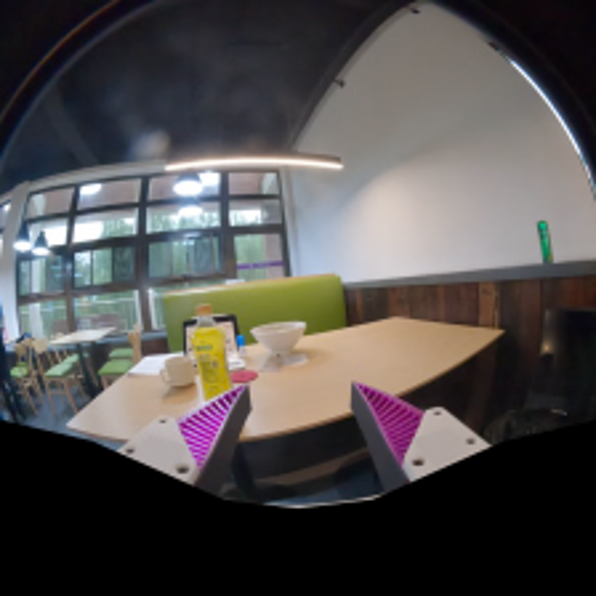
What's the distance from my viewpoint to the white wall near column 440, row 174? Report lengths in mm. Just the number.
884
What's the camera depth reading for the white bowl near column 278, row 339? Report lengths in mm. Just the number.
759
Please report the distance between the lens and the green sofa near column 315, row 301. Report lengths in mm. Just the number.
1722
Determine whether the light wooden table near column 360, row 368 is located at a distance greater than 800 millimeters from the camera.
no
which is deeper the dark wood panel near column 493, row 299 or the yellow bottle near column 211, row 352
dark wood panel
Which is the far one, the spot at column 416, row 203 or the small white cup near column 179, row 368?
spot at column 416, row 203
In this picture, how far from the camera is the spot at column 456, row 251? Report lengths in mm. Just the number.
913
